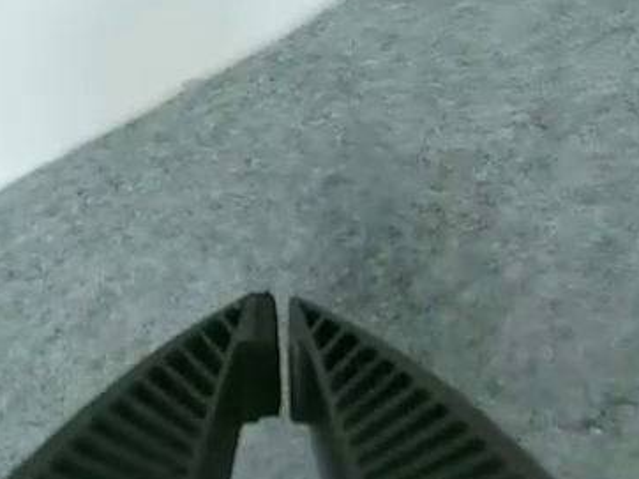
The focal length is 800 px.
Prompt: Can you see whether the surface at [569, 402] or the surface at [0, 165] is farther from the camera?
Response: surface at [0, 165]

